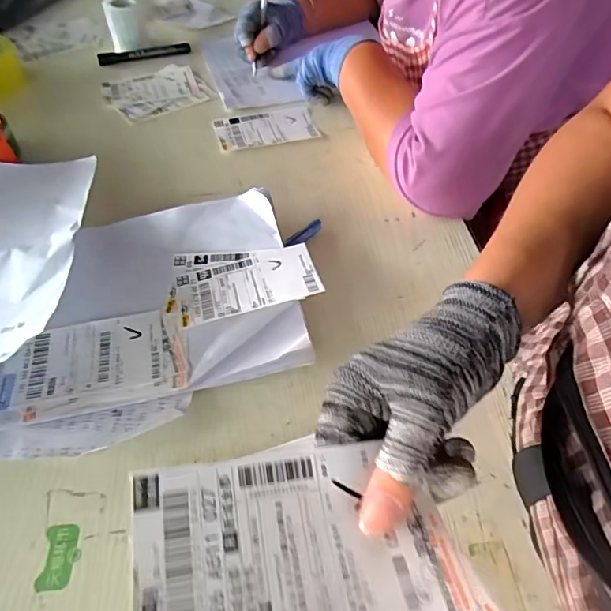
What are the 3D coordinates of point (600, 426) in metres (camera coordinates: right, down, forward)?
(0.132, 0.054, 0.218)

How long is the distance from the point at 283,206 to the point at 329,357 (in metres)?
0.189

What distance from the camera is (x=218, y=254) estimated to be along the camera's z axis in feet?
1.558

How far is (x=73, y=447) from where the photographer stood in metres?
0.364

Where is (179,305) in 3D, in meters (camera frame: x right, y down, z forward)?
(-0.114, 0.000, 0.441)

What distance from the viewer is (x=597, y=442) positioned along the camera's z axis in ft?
0.709

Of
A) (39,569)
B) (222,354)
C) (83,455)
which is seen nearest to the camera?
(39,569)

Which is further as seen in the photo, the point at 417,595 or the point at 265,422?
the point at 265,422

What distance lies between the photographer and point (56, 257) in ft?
1.387

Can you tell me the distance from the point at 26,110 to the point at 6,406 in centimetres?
40.8

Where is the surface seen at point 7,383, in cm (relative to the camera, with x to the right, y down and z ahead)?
(-23.8, 6.2, 38.8)

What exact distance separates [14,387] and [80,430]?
6.8 cm

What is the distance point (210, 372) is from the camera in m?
0.398

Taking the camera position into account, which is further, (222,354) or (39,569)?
(222,354)

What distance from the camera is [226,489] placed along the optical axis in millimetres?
206

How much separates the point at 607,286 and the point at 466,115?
0.867 feet

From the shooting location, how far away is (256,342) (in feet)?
1.355

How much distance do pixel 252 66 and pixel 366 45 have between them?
0.611ft

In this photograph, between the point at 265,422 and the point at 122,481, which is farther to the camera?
the point at 265,422

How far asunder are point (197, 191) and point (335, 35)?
0.385m

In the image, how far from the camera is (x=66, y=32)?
72.3cm

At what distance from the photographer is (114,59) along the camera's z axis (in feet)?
2.217

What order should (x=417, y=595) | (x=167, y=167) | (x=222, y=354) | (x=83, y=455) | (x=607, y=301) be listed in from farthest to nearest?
(x=167, y=167)
(x=222, y=354)
(x=83, y=455)
(x=607, y=301)
(x=417, y=595)
